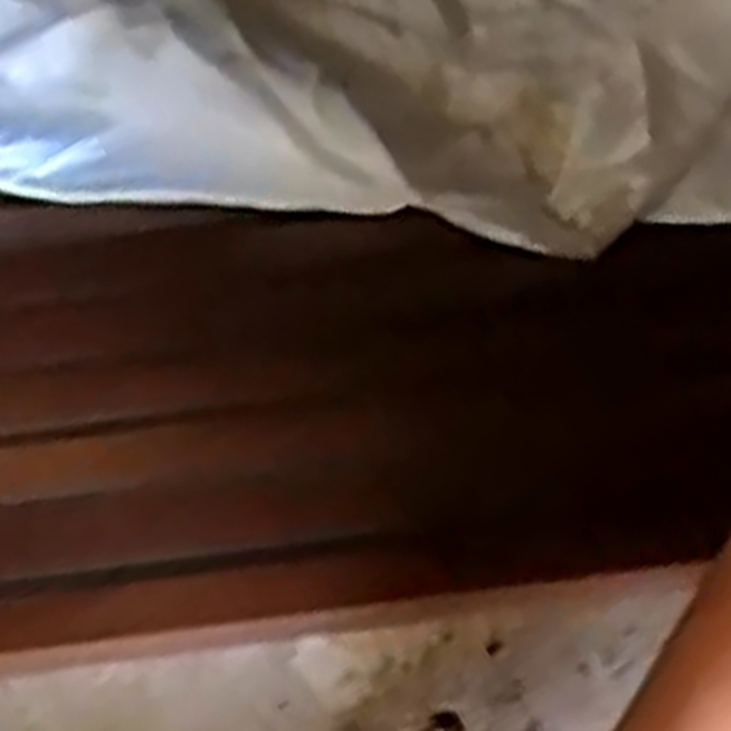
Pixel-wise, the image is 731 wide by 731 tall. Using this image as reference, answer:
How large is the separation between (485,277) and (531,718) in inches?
7.21

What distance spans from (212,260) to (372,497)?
129 millimetres

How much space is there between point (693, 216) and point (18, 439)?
0.903 ft

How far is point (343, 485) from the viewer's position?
1.725ft

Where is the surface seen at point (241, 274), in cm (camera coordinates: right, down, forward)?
(-4.9, -3.6, 59.1)

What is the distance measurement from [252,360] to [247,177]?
0.09m

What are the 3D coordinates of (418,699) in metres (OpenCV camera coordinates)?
(0.017, 0.108, 0.487)

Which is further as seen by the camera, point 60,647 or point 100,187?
point 100,187

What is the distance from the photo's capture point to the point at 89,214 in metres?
0.62

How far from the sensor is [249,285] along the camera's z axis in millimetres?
588

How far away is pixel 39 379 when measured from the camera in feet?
1.84

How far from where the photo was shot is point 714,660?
378 mm

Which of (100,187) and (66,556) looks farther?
(100,187)

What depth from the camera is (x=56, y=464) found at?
0.54 meters

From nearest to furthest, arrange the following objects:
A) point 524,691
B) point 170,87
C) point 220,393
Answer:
point 524,691 → point 220,393 → point 170,87

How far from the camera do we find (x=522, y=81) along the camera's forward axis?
0.64 metres

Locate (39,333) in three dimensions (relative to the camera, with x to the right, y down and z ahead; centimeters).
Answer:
(-12.5, -1.2, 57.5)

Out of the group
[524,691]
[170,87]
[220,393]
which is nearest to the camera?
[524,691]

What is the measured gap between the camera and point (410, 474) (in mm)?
528

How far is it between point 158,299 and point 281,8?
0.571 feet

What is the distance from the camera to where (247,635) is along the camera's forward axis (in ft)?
1.65

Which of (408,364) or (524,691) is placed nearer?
(524,691)

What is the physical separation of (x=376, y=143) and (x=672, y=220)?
12.2 centimetres
